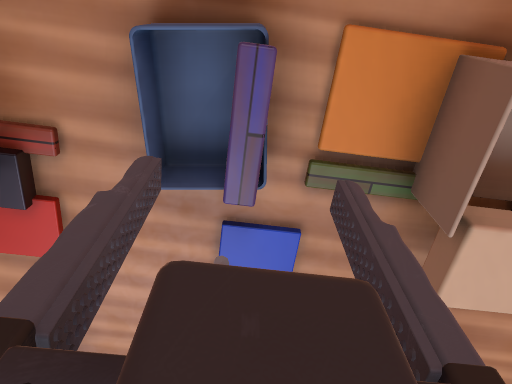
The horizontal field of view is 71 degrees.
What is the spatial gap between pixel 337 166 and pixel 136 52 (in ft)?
0.659

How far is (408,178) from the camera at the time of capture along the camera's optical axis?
350 millimetres

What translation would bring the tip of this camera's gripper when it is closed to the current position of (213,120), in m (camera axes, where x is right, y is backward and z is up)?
(-0.036, -0.162, 0.063)

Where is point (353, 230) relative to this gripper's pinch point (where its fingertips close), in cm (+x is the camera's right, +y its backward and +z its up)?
(4.1, 3.1, -1.8)

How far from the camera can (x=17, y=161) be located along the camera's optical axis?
1.083 feet

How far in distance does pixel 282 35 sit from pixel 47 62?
0.204 m

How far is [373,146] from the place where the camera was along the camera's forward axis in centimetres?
33.7

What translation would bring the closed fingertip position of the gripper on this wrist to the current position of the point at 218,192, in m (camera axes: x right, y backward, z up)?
(-0.035, -0.200, -0.004)

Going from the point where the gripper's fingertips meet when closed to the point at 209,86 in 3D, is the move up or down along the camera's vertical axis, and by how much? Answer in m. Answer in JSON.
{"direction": "up", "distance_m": 0.090}

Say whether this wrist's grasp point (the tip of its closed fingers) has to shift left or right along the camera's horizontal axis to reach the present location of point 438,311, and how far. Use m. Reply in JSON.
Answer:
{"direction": "right", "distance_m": 0.052}

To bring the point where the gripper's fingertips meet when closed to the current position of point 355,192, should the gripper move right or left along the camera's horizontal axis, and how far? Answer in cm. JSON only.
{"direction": "right", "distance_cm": 4.7}

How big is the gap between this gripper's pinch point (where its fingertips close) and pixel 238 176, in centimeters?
12.6

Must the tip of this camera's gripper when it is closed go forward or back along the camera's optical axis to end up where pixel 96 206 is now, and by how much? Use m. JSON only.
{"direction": "back", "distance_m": 0.051}

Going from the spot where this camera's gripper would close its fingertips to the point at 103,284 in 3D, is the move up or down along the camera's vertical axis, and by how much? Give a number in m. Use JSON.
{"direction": "down", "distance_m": 0.030}

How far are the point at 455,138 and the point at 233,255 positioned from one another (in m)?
0.241

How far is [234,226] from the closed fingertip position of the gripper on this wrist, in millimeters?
212

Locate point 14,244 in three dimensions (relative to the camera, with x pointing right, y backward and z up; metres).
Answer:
(-0.261, -0.386, -0.057)

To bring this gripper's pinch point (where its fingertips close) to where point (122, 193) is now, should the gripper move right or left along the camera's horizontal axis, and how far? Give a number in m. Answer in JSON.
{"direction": "left", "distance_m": 0.044}

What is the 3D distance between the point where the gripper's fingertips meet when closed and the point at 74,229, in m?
0.082

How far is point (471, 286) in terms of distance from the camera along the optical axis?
0.317 meters
